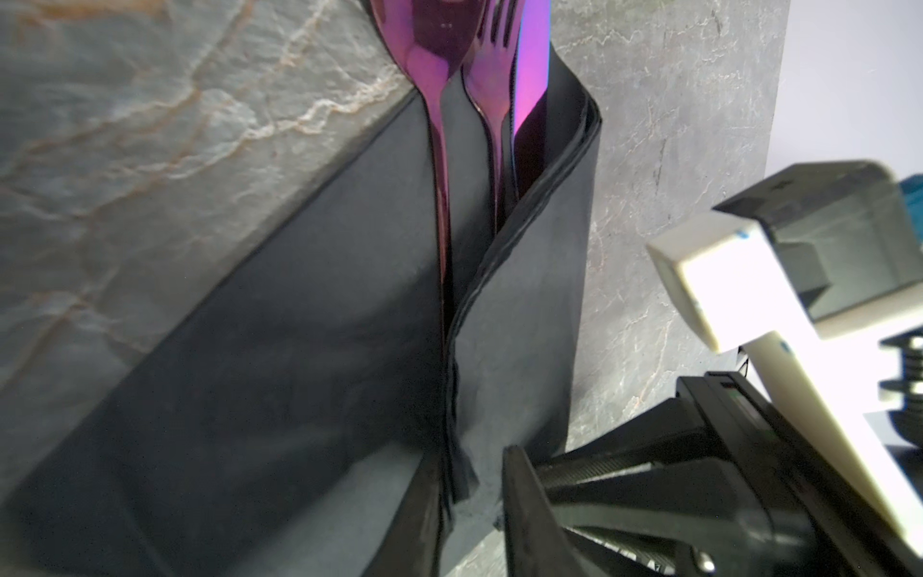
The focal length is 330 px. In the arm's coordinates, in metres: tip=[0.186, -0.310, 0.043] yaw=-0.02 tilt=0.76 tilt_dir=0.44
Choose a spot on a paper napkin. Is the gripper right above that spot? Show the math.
Paper napkin: at (299, 350)
Spot straight below the gripper: (413, 428)
Offset right in the picture ~ -0.035 m
Offset up in the picture ~ 0.035 m
Picture right, in the arm's axes = (cos(yaw), sin(yaw)) = (cos(-0.02), sin(-0.02)) = (1.000, -0.020)
Picture up, in the arm's axes = (-sin(yaw), cos(yaw)) = (0.020, 1.000)
Move = offset right * picture right + offset up * picture up = -0.035 * (1.000, -0.020) + 0.035 * (0.020, 1.000) = (-0.034, 0.036) m
New position = tip + move = (0.186, -0.310) + (-0.034, 0.036) = (0.152, -0.274) m
Length of the move = sqrt((-0.034)**2 + 0.036**2) = 0.050 m
Lined up (within 0.02 m)? 0.050 >= 0.02, so no
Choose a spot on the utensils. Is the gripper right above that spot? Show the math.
Utensils: at (492, 81)
Spot straight below the gripper: (413, 428)
Offset right in the picture ~ 0.032 m
Offset up in the picture ~ 0.114 m
Picture right, in the arm's axes = (cos(yaw), sin(yaw)) = (cos(-0.02), sin(-0.02)) = (1.000, -0.020)
Picture up, in the arm's axes = (-sin(yaw), cos(yaw)) = (0.020, 1.000)
Move = offset right * picture right + offset up * picture up = 0.032 * (1.000, -0.020) + 0.114 * (0.020, 1.000) = (0.034, 0.113) m
New position = tip + move = (0.186, -0.310) + (0.034, 0.113) = (0.220, -0.197) m
Length of the move = sqrt(0.034**2 + 0.113**2) = 0.118 m
Lined up (within 0.02 m)? 0.118 >= 0.02, so no
